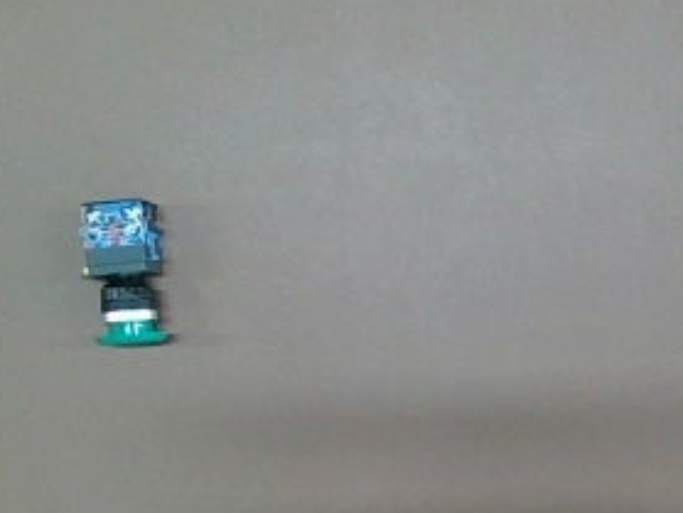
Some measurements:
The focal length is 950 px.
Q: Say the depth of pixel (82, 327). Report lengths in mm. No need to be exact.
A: 566 millimetres
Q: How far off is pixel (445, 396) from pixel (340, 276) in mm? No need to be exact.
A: 92 millimetres
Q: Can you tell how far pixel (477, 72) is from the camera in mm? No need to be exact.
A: 539 millimetres
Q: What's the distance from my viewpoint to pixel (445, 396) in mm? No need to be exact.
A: 541 millimetres
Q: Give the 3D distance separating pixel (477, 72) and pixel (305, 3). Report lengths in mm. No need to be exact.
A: 103 millimetres
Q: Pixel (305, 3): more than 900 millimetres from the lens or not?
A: nope
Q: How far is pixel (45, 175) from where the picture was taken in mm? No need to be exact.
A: 568 millimetres
